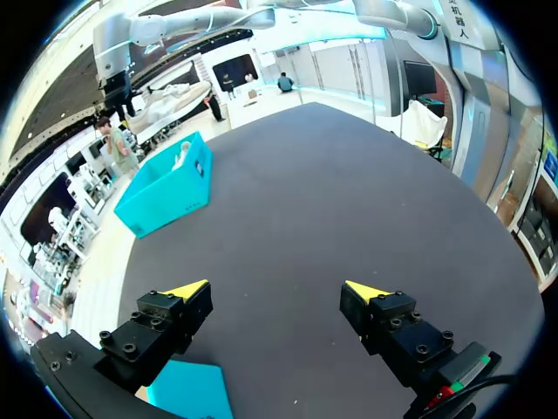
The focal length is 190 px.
Pixel (273, 230): less than 6.1 inches from camera? (yes/no)
=> no
Which one is more distant from the lens: pixel (295, 87) or pixel (170, 96)? Reply in plain English.
=> Looking at pixel (295, 87) and pixel (170, 96), the one further back is pixel (295, 87).
Can you tell how far pixel (420, 183) is from the camera? Reply in plain English.
=> As far as I can tell, pixel (420, 183) is 13.0 inches from the camera.
From the camera, how far is pixel (176, 214)? Reply in plain English.
=> The distance between the lens and pixel (176, 214) is 19.1 inches.
Looking at this photo, what's the depth of pixel (371, 162)? Reply in plain English.
=> From where the picture was taken, pixel (371, 162) is about 16.7 inches away.
How far off is pixel (423, 131) from whoever took this picture? Reply in plain English.
=> From where the picture was taken, pixel (423, 131) is about 41.0 inches away.
How far from pixel (170, 96) is pixel (176, 214)? Reply in plain English.
=> The distance of pixel (176, 214) from pixel (170, 96) is about 13.7 inches.
Any idea how far pixel (420, 183) is from pixel (273, 230)? Reply in plain English.
=> Taking depth into account, pixel (420, 183) and pixel (273, 230) are 14.1 inches apart.
